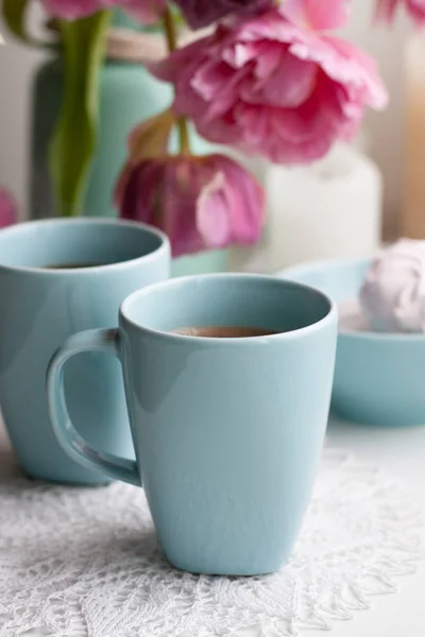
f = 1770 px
**Question:** Please tell me the depth of the second turquoise mug at pixel [216, 414] as seen from the camera. Use cm. Format: JSON
**Answer:** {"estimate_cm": 69}

**Question:** From the camera's point of view, is the mug rim at pixel [225, 340] or the turquoise ceramic vase at pixel [112, 143] farther away? Format: JSON
**Answer:** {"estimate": "turquoise ceramic vase"}

**Question:** Grasp planning: width of the turquoise ceramic vase at pixel [112, 143], in cm? Format: JSON
**Answer:** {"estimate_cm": 10}

**Question:** Can the hand, opened 5.4 centimetres, get around the mug handle at pixel [62, 411]? Format: JSON
**Answer:** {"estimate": true}

